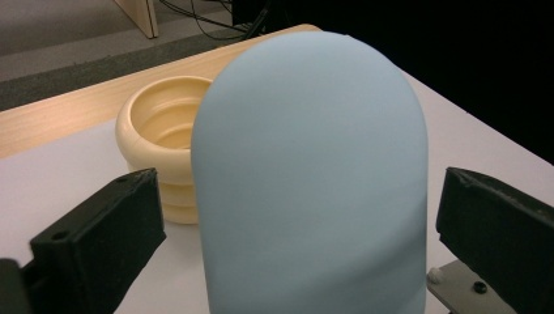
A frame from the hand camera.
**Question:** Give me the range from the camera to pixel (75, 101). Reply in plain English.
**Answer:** The distance between the lens and pixel (75, 101) is 0.368 m.

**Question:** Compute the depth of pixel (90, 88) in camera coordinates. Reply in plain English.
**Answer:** The image puts pixel (90, 88) at a depth of 0.388 m.

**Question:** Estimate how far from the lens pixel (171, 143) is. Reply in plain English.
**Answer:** Along the camera's viewing axis, pixel (171, 143) is 0.268 m out.

